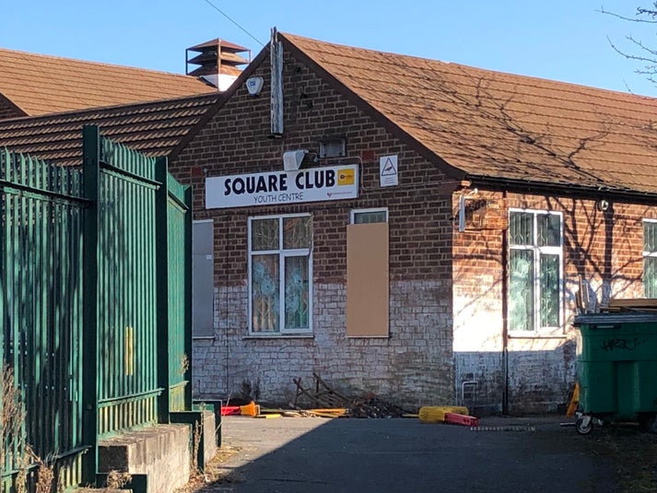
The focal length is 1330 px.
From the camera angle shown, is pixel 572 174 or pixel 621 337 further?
pixel 572 174

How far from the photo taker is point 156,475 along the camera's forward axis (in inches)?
398

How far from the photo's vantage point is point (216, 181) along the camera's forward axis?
21.4m

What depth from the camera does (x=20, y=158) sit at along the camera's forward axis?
325 inches

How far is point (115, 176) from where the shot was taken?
10.3m

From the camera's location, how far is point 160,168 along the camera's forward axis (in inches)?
464

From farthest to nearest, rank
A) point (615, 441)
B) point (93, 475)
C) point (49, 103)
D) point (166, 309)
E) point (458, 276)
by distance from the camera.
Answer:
point (49, 103)
point (458, 276)
point (615, 441)
point (166, 309)
point (93, 475)

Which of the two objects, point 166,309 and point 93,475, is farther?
point 166,309

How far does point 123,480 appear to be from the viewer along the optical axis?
9324 mm

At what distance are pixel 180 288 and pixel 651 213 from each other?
38.8 feet

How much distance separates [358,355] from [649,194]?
580 cm

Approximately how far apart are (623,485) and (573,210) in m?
9.96

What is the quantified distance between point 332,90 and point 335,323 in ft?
11.6

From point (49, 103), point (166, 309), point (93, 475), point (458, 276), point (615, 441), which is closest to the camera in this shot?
point (93, 475)

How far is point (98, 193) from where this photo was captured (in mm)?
9511

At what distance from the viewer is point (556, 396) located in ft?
66.9

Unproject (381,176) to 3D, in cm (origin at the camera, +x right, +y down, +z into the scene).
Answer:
(78, -103, 1970)

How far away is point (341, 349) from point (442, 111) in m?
4.36

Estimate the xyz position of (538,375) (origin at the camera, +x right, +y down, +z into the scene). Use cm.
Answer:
(319, 196, 2026)

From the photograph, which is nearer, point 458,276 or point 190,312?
point 190,312

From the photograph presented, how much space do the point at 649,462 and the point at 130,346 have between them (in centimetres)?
563

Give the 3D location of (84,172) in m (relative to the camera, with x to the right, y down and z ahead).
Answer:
(-1.75, -0.53, 9.52)

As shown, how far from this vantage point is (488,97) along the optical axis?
2365 cm
